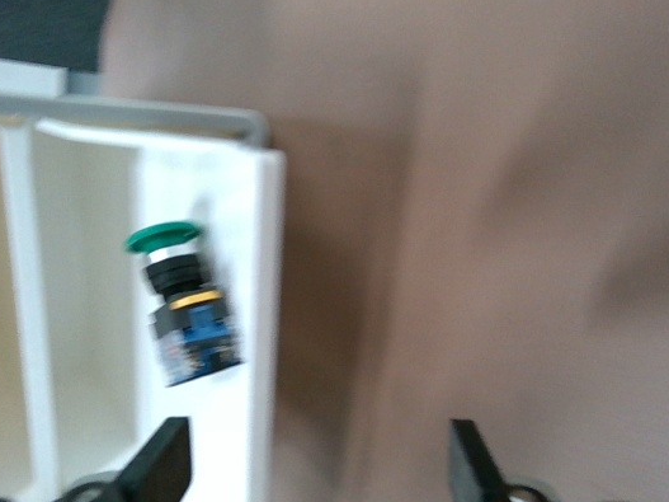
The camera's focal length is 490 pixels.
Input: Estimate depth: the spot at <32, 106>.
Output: 26.6 centimetres
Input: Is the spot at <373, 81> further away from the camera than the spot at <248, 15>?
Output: No
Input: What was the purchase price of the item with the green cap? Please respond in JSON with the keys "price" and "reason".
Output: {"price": null, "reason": "The price cannot be determined from the photo."}
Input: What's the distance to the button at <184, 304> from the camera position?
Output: 25.4 centimetres
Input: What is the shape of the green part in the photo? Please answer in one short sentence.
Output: The green part is round, resembling a mushroom cap.
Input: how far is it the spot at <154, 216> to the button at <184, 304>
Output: 9.9 centimetres
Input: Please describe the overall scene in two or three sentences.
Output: A component with a green cap, a black collar and a blue section lies on a white surface at the left, beside white compartment-like walls. A blurry, brownish surface fills the right side of the view. Two dark gripper fingers are visible along the bottom edge.
